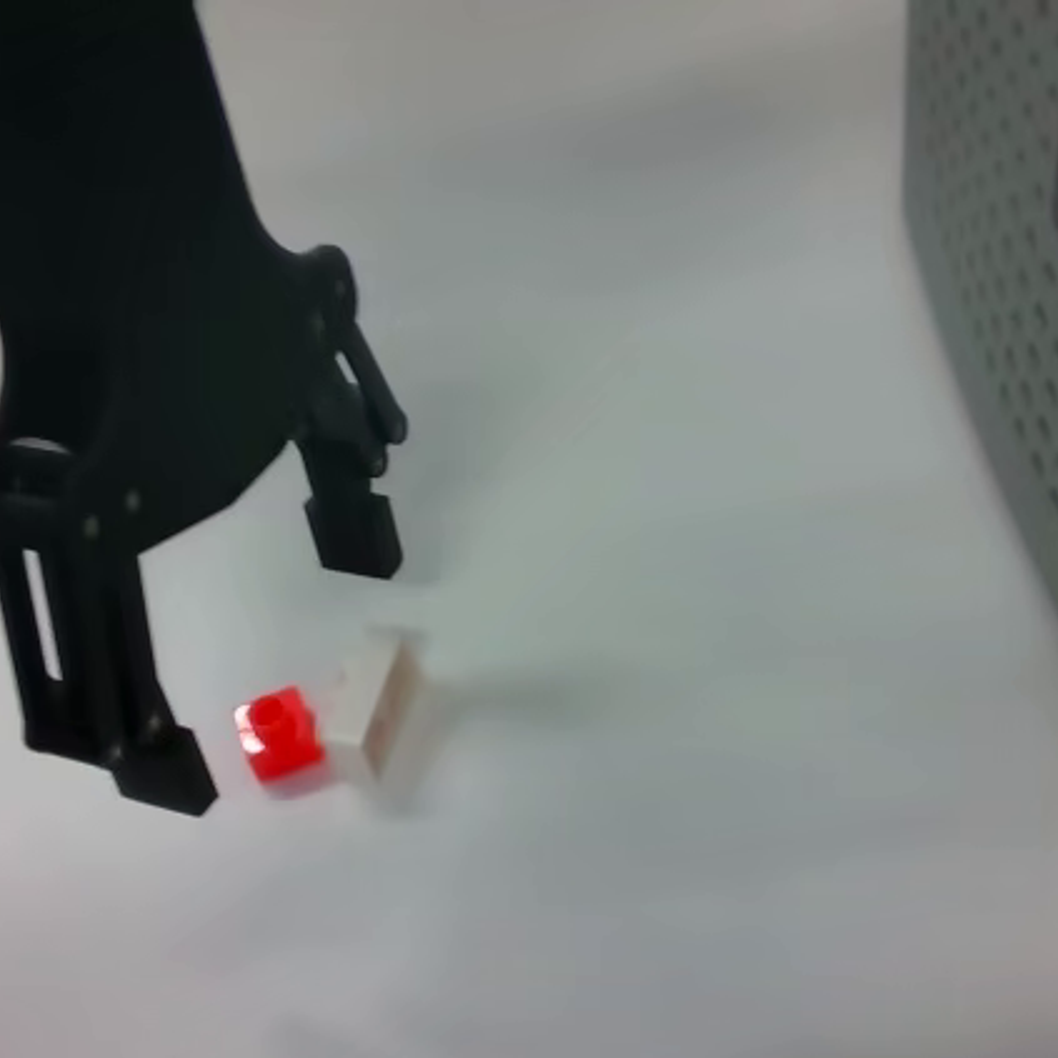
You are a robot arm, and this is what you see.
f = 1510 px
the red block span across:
0.017 metres.
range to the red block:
0.331 metres.
